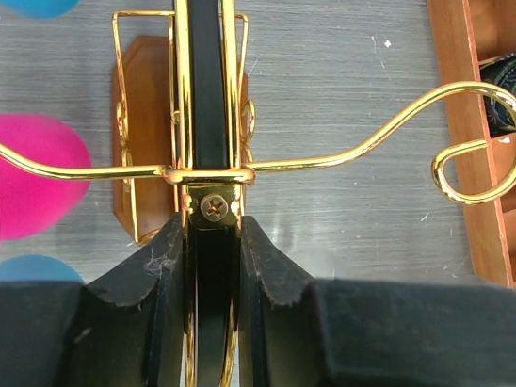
<question>How far are you from the orange-brown compartmented tray at (464, 32)? Measure from the fingertips. Give it in meters.</question>
<answer>0.392 metres</answer>
